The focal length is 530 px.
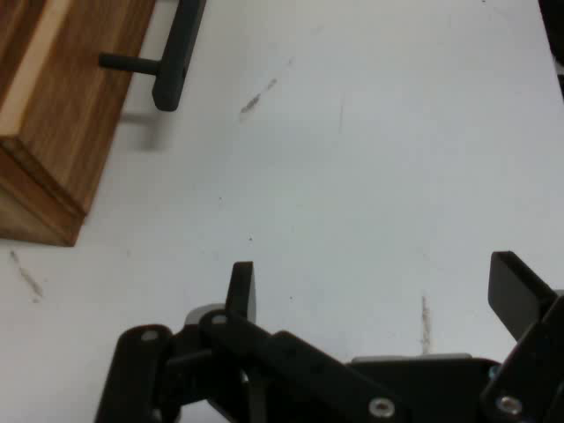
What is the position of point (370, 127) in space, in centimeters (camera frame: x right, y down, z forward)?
(6.6, -6.3, 40.0)

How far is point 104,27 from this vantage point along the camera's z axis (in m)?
0.350

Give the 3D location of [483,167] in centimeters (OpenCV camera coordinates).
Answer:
(14.2, -3.0, 38.0)

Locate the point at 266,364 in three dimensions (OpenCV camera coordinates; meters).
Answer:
(-0.003, 0.032, 0.112)

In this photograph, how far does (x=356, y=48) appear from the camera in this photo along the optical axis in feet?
1.421

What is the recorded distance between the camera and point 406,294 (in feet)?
1.117

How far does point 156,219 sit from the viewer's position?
0.368 meters

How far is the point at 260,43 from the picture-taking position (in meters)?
0.437

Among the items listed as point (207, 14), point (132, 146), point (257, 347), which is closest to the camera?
point (257, 347)

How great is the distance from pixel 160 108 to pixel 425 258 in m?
0.197

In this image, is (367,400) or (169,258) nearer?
(367,400)

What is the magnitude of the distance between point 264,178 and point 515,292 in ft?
0.794

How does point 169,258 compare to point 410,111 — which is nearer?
point 169,258

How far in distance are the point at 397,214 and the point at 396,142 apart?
2.34 inches

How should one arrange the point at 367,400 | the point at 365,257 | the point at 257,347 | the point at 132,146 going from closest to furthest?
the point at 367,400
the point at 257,347
the point at 365,257
the point at 132,146

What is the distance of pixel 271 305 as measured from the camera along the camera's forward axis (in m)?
0.339

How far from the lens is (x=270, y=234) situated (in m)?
0.362

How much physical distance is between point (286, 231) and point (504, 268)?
206 millimetres

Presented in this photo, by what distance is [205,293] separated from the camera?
0.343m

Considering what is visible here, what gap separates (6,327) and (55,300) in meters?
0.032

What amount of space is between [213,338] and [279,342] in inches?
0.71

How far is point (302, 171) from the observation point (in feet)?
1.264

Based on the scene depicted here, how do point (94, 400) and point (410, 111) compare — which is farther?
point (410, 111)
